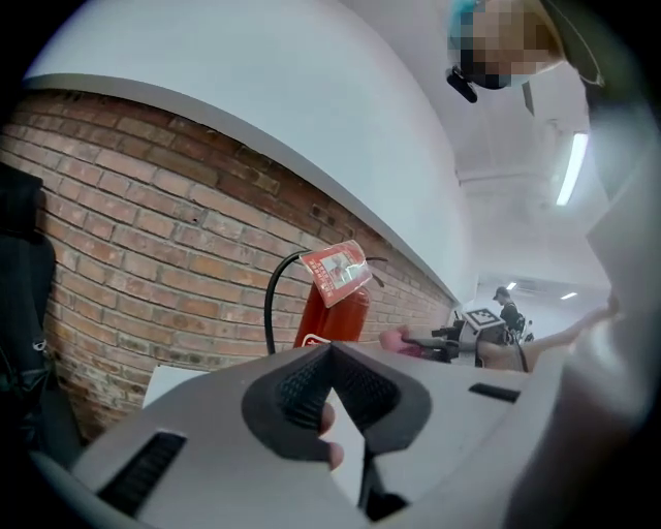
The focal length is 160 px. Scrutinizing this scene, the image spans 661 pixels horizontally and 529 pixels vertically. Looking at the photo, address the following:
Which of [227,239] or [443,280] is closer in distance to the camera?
[227,239]

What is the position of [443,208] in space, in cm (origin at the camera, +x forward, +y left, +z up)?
(106.1, -92.8, 47.3)

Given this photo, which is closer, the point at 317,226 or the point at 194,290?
the point at 194,290

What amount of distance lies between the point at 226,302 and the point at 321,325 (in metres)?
0.325

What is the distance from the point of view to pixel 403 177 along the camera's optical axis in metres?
0.641

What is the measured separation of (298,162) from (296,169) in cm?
4.3

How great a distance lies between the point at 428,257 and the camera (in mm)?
910

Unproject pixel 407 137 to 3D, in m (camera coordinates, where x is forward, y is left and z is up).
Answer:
(0.656, -0.425, 0.701)

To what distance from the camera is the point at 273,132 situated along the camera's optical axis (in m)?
0.297

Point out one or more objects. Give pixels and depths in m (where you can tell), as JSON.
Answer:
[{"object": "brick wall", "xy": [135, 239]}, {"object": "extinguisher", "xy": [336, 315], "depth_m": 0.267}]

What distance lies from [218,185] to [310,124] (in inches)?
12.24

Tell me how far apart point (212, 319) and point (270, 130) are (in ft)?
1.754

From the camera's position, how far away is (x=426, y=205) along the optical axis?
0.825 meters

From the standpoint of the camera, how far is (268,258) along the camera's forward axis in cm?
47.7

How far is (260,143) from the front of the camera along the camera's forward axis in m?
0.329

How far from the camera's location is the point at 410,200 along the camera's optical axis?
695 mm

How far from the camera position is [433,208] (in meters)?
0.903

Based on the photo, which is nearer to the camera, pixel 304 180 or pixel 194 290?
pixel 194 290
